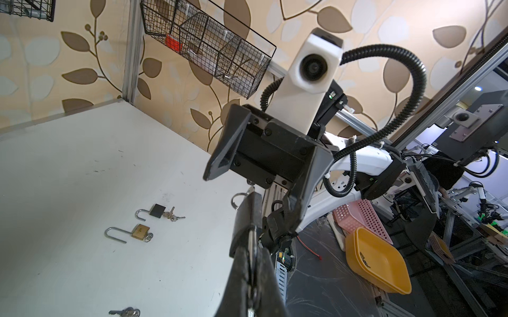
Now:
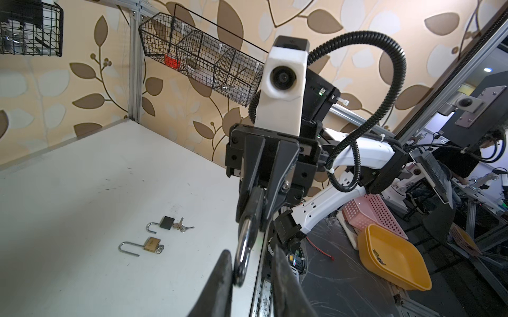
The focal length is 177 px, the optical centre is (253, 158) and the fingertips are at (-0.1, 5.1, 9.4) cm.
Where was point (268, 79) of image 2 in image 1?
[298, 66]
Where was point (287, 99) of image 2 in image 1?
[311, 92]
